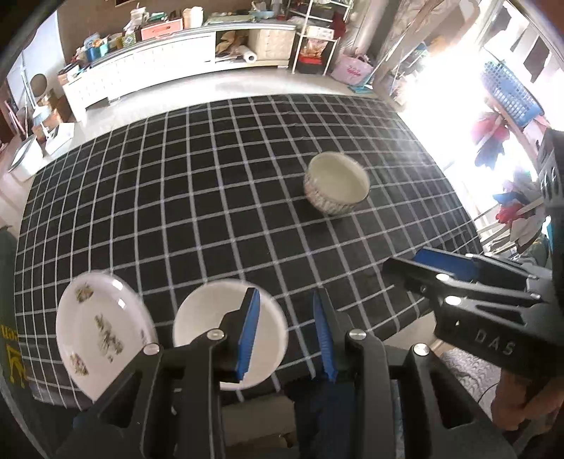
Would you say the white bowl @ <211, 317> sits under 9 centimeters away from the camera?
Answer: No.
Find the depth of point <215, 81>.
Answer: 117.1 centimeters or so.
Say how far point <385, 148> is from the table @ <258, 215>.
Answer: I'd say 37.1 centimeters.
